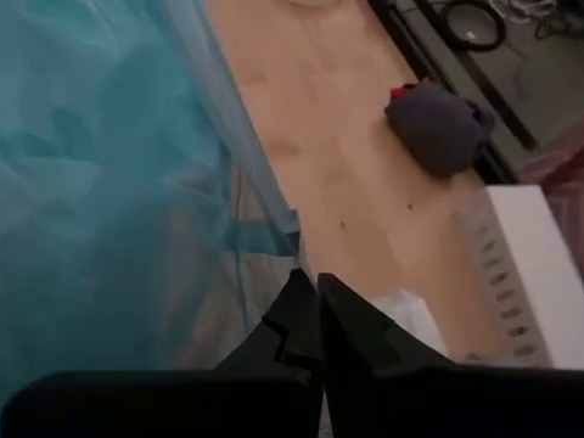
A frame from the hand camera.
Q: Camera distance of the surface at <386, 78>? In centimeters, please.
A: approximately 41.7 cm
Q: How distant is the surface at <329, 231> from the surface at <346, 217>? In centimeters, please.
A: approximately 2.1 cm
Q: Does the surface at <308, 209> or the surface at <251, 340> sit farther from the camera?
A: the surface at <308, 209>
Q: For the log: distance between the surface at <427, 206> and the surface at <251, 340>? In centimeters, please.
A: approximately 32.4 cm
Q: distance the surface at <308, 209> and the surface at <447, 180>
In centimeters, please.
A: approximately 14.2 cm
Q: How far away from the viewer does the surface at <447, 180> sit? In centimeters, please.
A: approximately 37.9 cm
